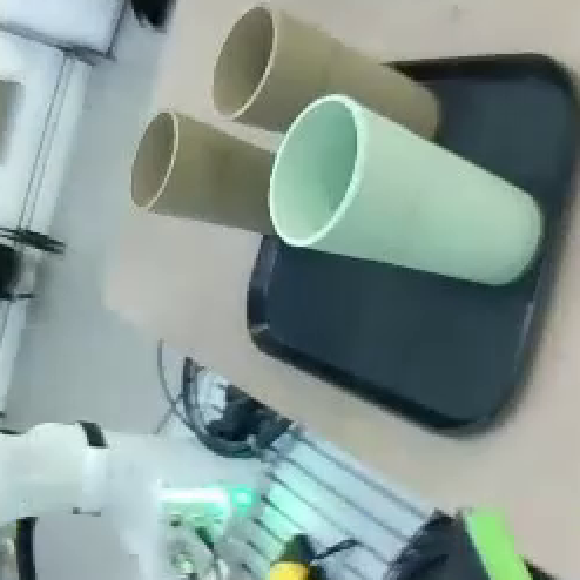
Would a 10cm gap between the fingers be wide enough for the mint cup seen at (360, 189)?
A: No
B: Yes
B

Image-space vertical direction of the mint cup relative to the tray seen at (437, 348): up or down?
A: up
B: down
A

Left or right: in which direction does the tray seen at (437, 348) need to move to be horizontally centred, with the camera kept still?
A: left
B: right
A

